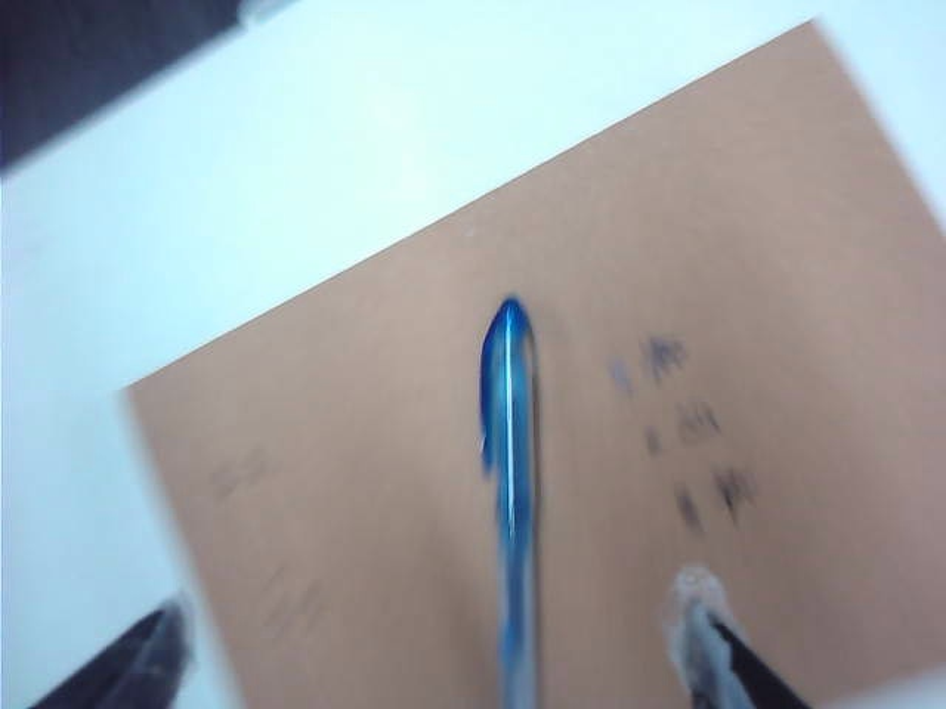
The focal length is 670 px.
How close are the fingertips to the notebook cover at (340, 443), distance-wise?
1. 26 cm
2. 3 cm
3. 7 cm
4. 13 cm
Answer: 4. 13 cm
How far does the TCP still need to travel forward to reach the level of the pen at (509, 486)?
1. 9 cm
2. 4 cm
Answer: 1. 9 cm
Figure out whether the pen at (509, 486) lies left or right of the hand.
1. right
2. left
Answer: 1. right
